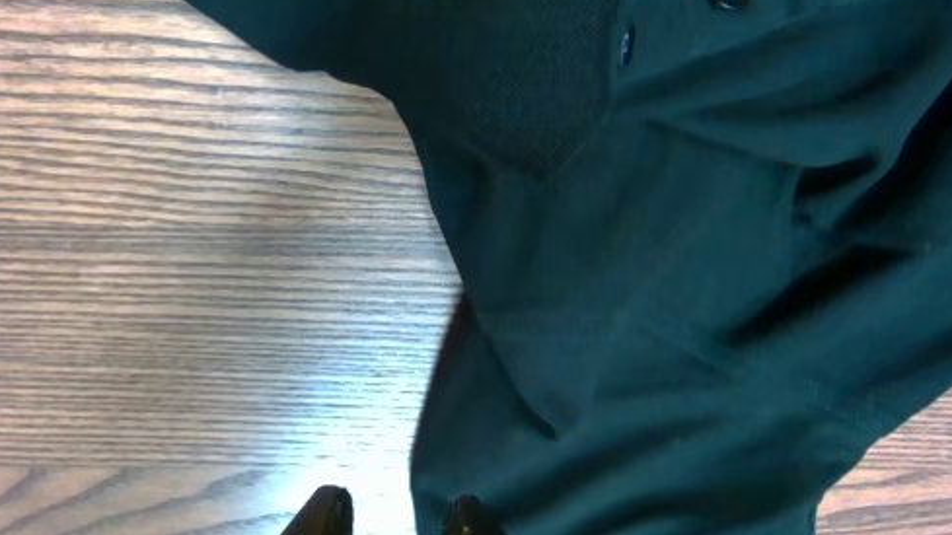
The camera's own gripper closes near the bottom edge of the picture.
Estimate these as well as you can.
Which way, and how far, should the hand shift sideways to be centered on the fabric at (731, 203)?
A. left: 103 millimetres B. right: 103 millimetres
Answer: B
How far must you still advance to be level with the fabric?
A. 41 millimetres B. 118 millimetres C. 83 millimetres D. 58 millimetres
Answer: B
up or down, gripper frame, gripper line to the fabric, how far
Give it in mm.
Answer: up: 12 millimetres
